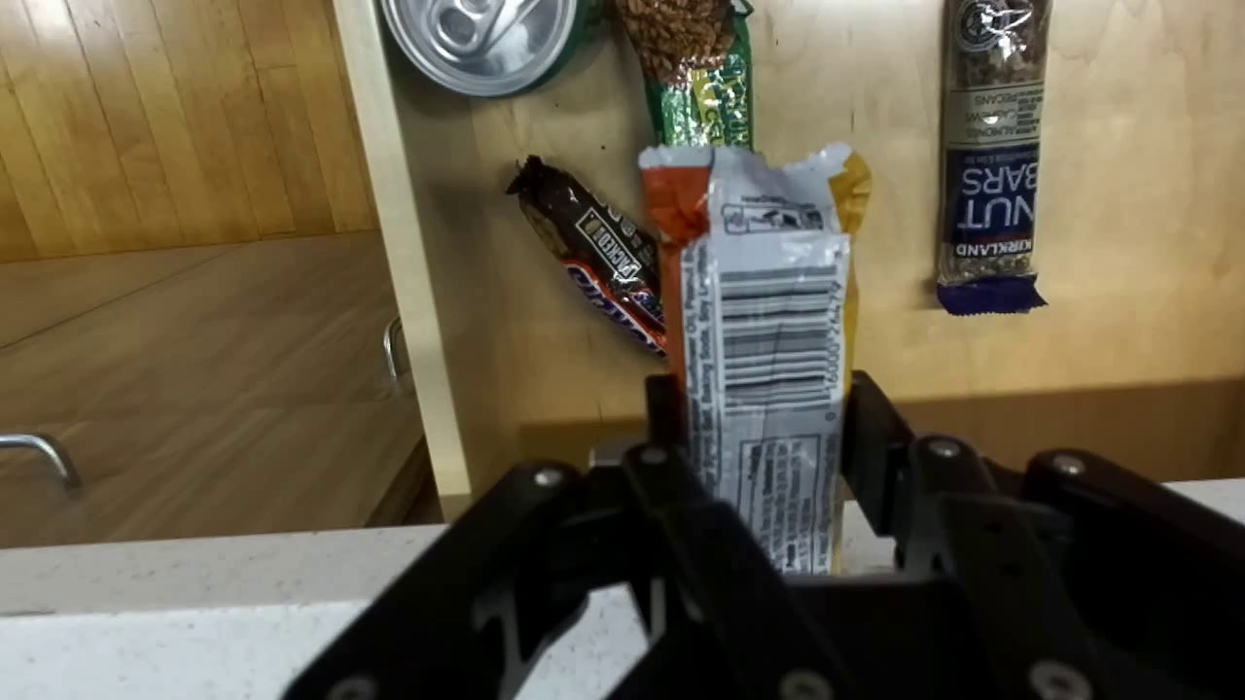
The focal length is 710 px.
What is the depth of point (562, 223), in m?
0.289
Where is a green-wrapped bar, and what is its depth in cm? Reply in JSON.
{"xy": [702, 101], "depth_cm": 27.1}
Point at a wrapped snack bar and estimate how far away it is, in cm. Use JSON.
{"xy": [769, 282], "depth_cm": 14.2}
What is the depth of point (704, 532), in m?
0.097
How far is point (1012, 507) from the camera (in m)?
0.100
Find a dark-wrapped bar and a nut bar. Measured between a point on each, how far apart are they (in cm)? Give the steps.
Dark-wrapped bar: pixel (596, 247), depth ≈ 29.4 cm
Nut bar: pixel (991, 185), depth ≈ 28.6 cm
Gap across the image ≈ 16.1 cm
Depth gap = 29.4 − 28.6 = 0.8 cm
Total distance = √(gap across the image² + depth gap²) = √(16.1² + 0.8²) = 16.1 cm
